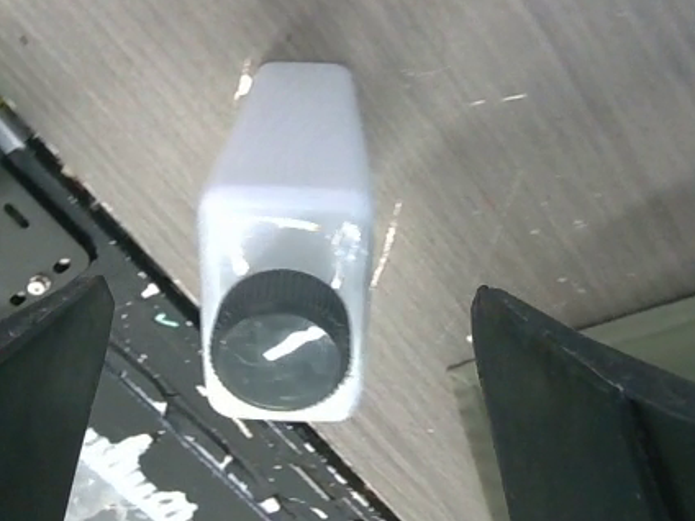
The vector from the bottle at (x=286, y=200) to the spot at pixel (x=249, y=305) has a length of 3 cm.
By my estimate, the bottle at (x=286, y=200) is 16 cm from the camera.
The depth of the spot at pixel (x=510, y=220) is 34 cm.
Straight-line distance, the spot at pixel (x=45, y=330) to the spot at pixel (x=120, y=97): 22 cm.
Of the spot at pixel (x=417, y=202) and the spot at pixel (x=466, y=508), the lower depth value goes to the spot at pixel (x=417, y=202).
Measured from the camera, the spot at pixel (x=146, y=439) is 40 cm away.
